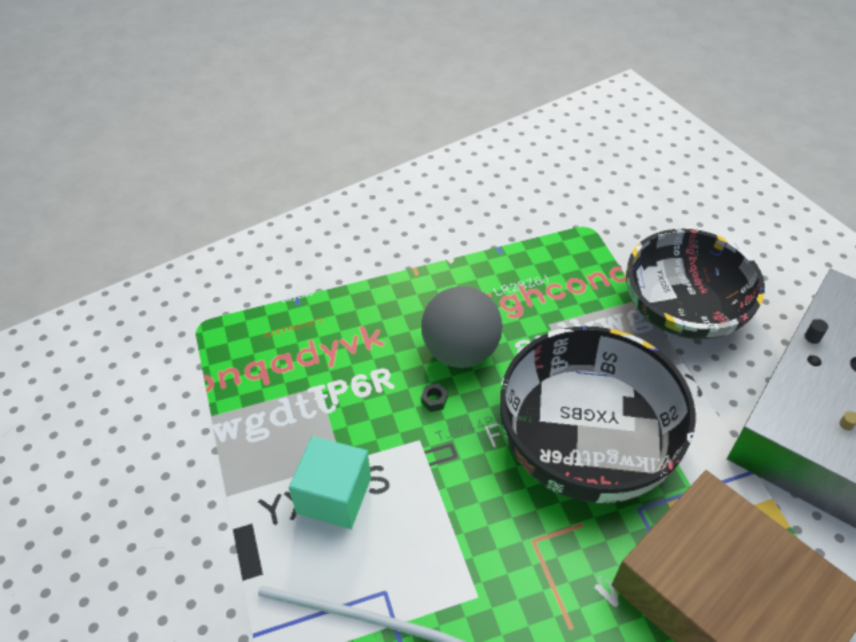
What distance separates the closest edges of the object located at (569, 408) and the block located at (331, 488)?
Around 10.1 centimetres.
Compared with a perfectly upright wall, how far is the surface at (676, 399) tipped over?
Around 9 degrees.
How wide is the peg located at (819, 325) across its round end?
Around 1.3 centimetres.
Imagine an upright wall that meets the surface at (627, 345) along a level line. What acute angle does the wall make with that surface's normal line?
Around 85 degrees.
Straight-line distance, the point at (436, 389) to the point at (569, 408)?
Around 10.7 centimetres.
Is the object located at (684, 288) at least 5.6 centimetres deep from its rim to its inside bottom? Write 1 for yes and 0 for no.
0
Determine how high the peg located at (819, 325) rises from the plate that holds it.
Around 1.5 centimetres.
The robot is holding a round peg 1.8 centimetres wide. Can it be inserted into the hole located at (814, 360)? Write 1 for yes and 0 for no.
0
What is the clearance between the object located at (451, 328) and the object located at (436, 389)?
Around 1.7 centimetres.
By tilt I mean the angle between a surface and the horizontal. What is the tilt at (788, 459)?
Around 90 degrees.
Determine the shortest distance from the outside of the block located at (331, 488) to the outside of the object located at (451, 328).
Around 10.6 centimetres.
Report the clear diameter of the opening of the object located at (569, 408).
Around 13.6 centimetres.
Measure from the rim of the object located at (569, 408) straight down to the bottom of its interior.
Around 4.1 centimetres.
